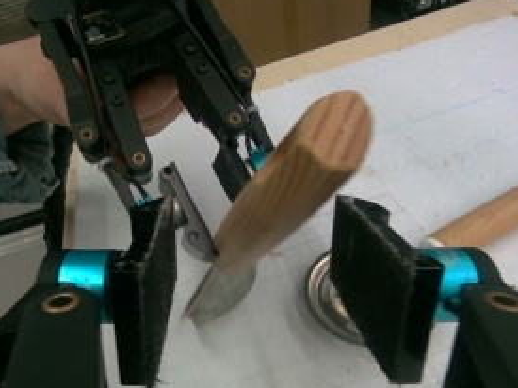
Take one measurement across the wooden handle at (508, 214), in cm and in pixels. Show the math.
True span ≈ 2.1 cm
Opposite edges: (498, 196), (515, 227)
Span in the image = sqrt((515 - 498)^2 + (227 - 196)^2) = 35 px
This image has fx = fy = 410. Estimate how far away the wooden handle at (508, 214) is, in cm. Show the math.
Distance = focal length * true span / span in the image = 410 * 2.1 / 35 = 24.6 cm
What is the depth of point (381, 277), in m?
0.083
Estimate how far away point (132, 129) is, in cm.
16.5
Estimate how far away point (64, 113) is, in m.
0.225
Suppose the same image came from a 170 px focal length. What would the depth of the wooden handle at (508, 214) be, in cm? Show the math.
Distance = focal length * true span / span in the image = 170 * 2.1 / 35 = 10.2 cm
